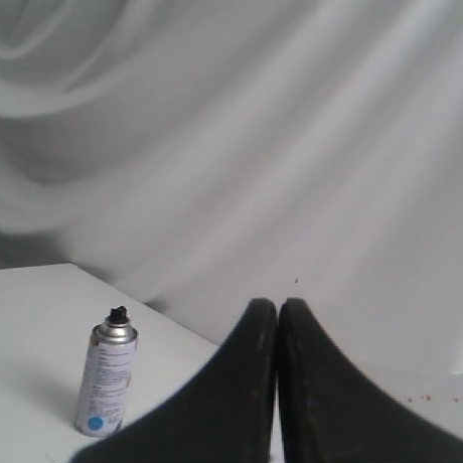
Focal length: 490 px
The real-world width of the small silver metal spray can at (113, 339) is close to 5.5 centimeters.
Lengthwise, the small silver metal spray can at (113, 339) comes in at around 17.0 centimeters.
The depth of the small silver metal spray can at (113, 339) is 61.0 centimeters.
